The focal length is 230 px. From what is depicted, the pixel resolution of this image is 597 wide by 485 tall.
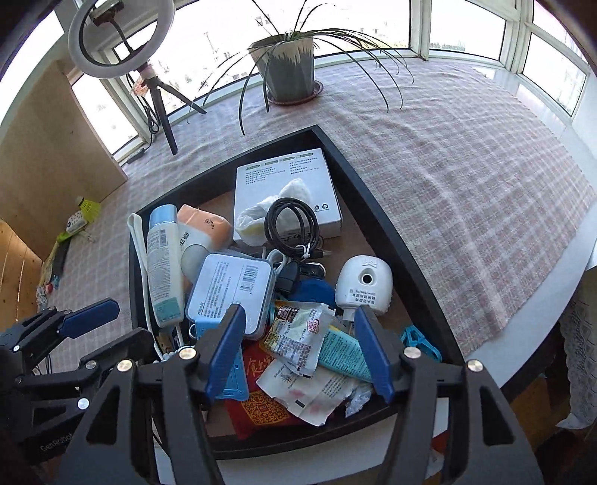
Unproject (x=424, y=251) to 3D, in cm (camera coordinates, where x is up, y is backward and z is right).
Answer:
(-0.3, -23.0, 13.9)

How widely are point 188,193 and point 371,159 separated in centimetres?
26.3

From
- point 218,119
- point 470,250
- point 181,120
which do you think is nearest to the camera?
point 470,250

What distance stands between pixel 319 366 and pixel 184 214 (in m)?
0.223

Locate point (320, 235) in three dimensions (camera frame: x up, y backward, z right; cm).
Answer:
(1.5, -24.4, 2.2)

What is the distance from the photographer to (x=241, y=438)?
0.160 m

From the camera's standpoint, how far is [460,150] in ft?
0.923

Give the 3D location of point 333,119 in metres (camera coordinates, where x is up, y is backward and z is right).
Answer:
(0.223, -0.350, 0.059)

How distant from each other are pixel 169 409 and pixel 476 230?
0.323m

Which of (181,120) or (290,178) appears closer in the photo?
(290,178)

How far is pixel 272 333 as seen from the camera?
0.572ft

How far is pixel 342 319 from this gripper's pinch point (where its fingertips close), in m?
0.068

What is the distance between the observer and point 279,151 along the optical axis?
0.287 m

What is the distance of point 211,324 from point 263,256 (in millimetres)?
89

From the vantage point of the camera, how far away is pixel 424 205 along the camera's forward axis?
0.830 feet

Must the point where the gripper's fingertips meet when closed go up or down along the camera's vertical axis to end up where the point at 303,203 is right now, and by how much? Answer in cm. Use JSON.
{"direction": "up", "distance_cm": 7.9}

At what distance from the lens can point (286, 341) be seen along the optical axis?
0.168 metres

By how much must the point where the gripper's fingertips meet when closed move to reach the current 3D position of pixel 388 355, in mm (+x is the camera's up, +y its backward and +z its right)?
(-3, 55, 32)

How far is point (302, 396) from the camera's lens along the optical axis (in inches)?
6.15

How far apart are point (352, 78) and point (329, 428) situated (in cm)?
61.6

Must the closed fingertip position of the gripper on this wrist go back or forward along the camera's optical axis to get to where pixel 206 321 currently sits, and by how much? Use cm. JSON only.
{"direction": "forward", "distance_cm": 2.5}

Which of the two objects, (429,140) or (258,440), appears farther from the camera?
(429,140)

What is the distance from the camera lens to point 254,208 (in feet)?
0.714

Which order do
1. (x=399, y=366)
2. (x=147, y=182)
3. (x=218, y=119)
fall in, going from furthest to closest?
(x=218, y=119)
(x=147, y=182)
(x=399, y=366)

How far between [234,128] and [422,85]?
0.439 m

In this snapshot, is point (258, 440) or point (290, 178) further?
point (290, 178)

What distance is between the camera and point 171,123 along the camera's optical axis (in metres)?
0.454
